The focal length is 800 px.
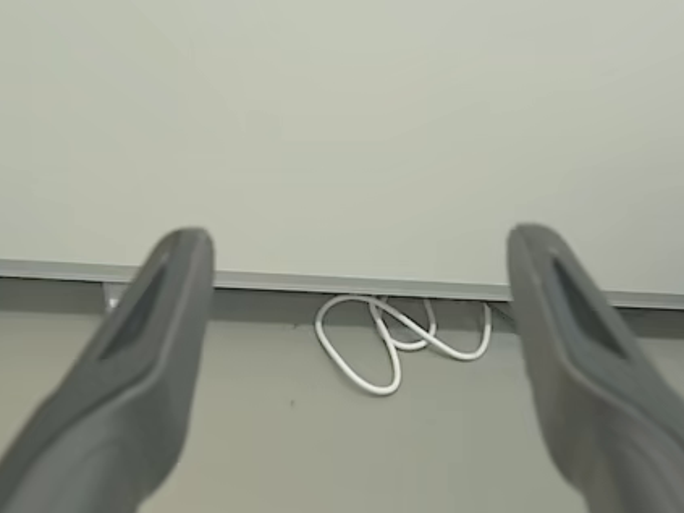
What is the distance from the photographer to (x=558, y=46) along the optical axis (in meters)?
0.701

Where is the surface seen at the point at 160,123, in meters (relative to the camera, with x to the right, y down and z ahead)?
(-0.167, -0.124, 0.732)

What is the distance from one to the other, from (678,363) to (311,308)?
1.409 ft

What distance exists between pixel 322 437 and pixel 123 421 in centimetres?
70.0

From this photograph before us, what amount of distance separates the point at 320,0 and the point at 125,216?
0.953 ft

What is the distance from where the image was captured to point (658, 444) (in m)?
0.069

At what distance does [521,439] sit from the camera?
78.7 centimetres

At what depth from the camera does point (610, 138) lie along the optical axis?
2.489 ft

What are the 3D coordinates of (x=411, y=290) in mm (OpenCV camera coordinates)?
(76, 36, 851)

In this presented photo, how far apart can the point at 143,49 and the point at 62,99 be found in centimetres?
9.1

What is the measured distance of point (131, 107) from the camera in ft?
2.368

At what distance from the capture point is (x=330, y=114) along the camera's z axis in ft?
2.404

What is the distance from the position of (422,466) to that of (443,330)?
0.653 ft

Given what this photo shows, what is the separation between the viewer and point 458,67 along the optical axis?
0.710 m

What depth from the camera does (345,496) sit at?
71.2 centimetres

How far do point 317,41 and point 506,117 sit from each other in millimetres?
196

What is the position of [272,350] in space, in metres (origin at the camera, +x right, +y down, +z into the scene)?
(-0.073, 0.099, 0.858)

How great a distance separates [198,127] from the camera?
2.413 ft
